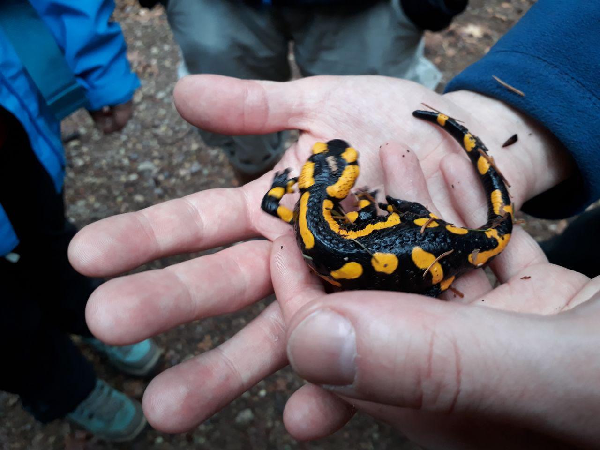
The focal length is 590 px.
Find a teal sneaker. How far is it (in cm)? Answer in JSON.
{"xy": [109, 415], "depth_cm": 116.9}
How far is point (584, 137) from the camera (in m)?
0.963
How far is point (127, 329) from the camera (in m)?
0.792
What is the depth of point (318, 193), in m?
0.996
